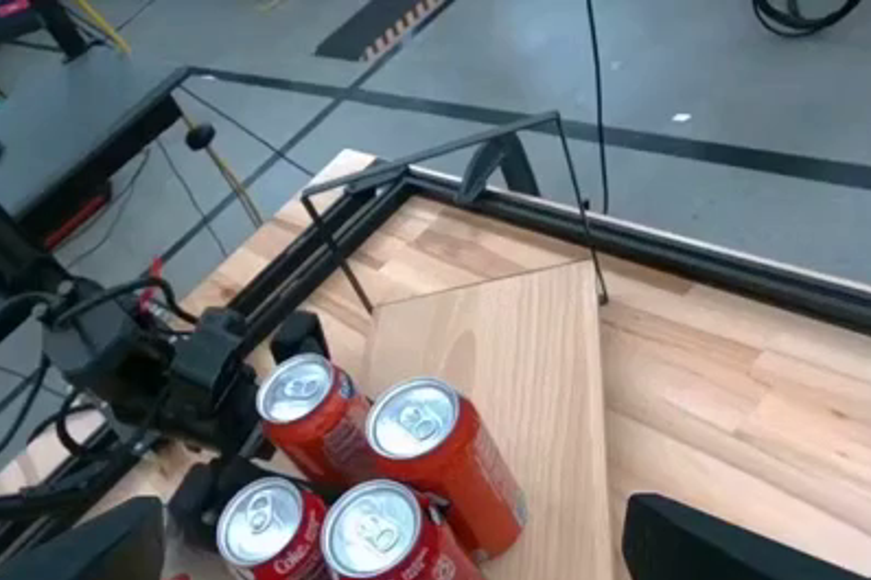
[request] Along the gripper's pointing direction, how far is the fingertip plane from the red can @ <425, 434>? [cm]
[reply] 25.3 centimetres.
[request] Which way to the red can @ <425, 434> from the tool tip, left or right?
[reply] Right.
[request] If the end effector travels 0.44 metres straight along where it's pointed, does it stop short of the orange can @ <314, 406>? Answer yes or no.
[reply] No.
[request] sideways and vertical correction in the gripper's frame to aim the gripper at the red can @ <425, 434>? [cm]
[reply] Right by 3.6 centimetres; down by 9.5 centimetres.
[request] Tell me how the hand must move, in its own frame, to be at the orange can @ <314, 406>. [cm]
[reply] Left by 2.5 centimetres; down by 9.4 centimetres; forward by 28.9 centimetres.
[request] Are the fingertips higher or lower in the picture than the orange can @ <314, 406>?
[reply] Lower.
